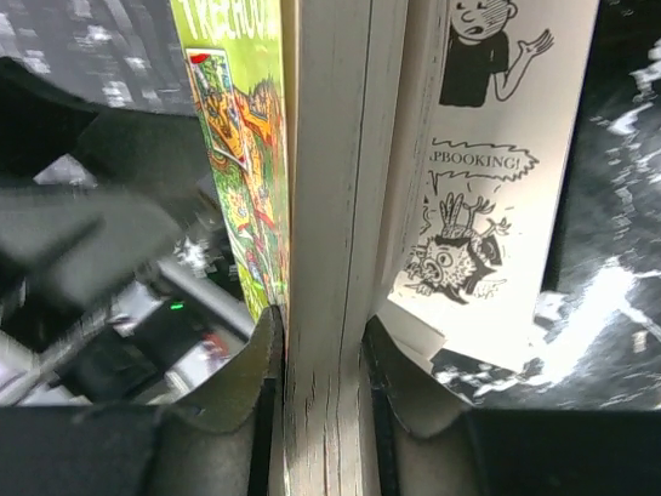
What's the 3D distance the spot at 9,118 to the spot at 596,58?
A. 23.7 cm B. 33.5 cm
A
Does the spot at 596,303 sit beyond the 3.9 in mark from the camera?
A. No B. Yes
B
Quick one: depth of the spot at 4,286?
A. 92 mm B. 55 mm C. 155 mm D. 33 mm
C
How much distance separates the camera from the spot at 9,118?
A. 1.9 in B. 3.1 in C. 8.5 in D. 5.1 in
C
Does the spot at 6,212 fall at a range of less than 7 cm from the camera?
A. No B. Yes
A
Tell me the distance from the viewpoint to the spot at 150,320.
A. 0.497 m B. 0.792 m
A
